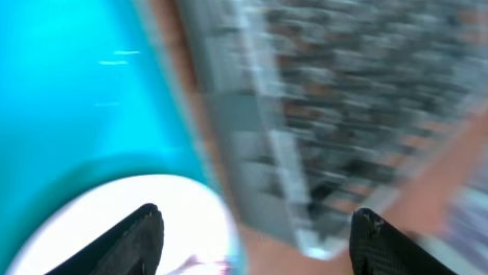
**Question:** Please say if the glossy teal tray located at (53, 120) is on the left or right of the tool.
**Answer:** left

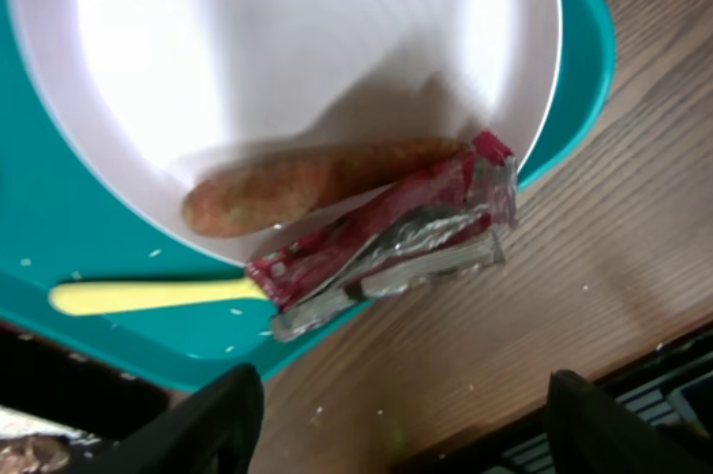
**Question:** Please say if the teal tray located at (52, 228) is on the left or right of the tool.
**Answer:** left

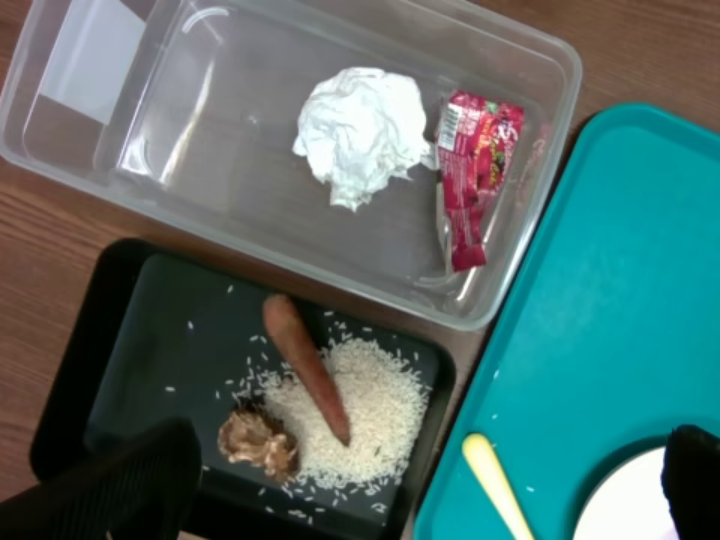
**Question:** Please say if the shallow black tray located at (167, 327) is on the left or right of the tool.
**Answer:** left

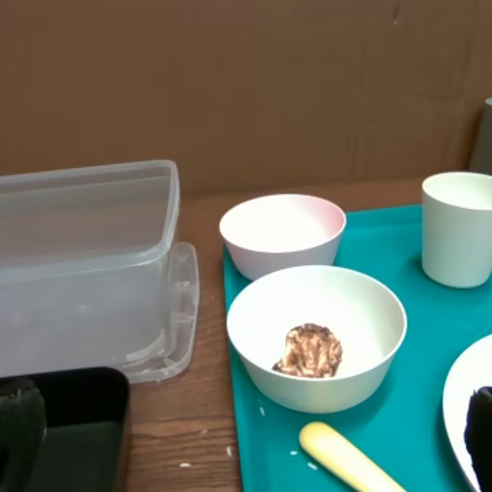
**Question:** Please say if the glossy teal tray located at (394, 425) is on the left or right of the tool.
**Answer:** right

